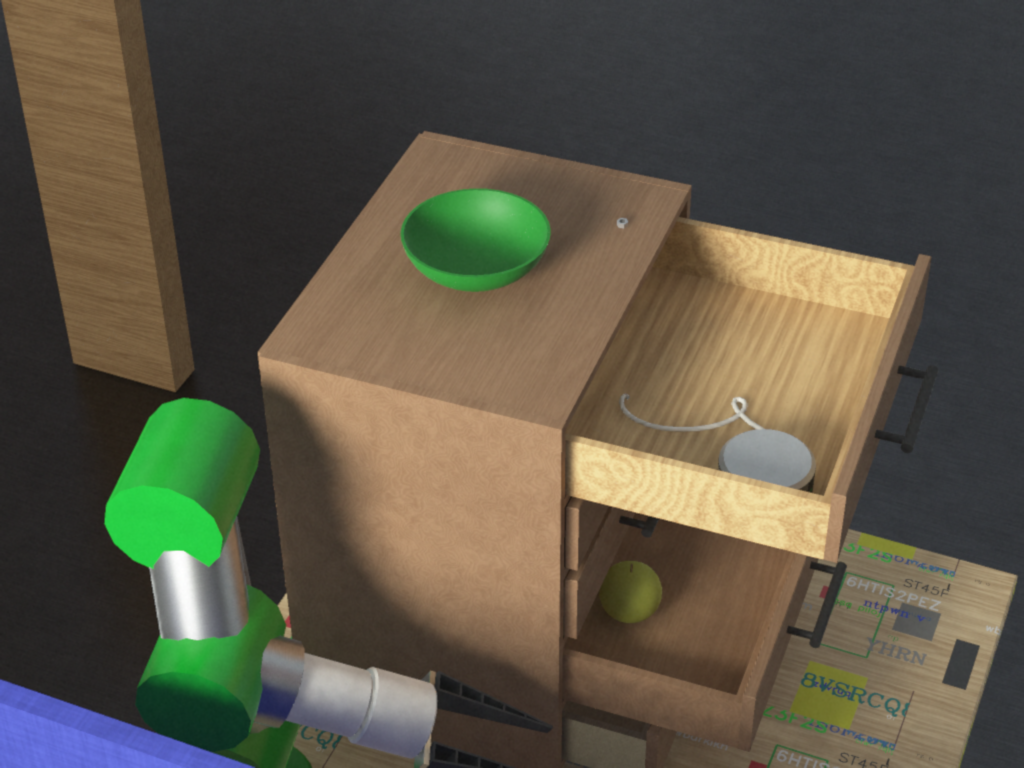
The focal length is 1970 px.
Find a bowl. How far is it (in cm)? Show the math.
Location: (475, 238)
Edges: (401, 240), (548, 240)
Size in the image = 548 - 401 = 147 px
Physical size ~ 13.7 cm
Distance from the camera = focal length * physical size / size in the image = 1970 * 13.7 / 147 = 183.6 cm
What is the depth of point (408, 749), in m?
1.749
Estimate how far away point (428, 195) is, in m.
1.945
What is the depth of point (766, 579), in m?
2.050
